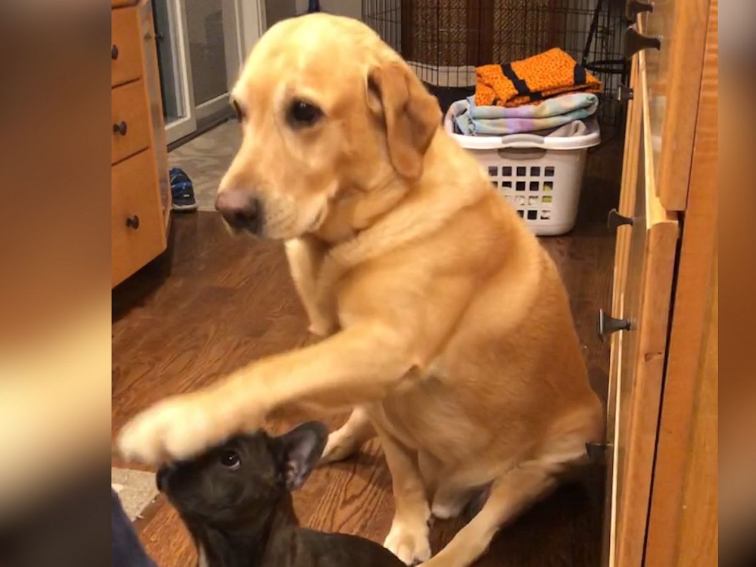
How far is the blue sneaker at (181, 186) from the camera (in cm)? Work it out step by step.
Edge pixels: (180, 168), (184, 211)
Real span across the view ≈ 16.4 cm
Span in the image = sqrt((184 - 180)^2 + (211 - 168)^2) = 43 px
Focal length ≈ 810 px
Distance = focal length * real span / span in the image = 810 * 16.4 / 43 = 308.9 cm
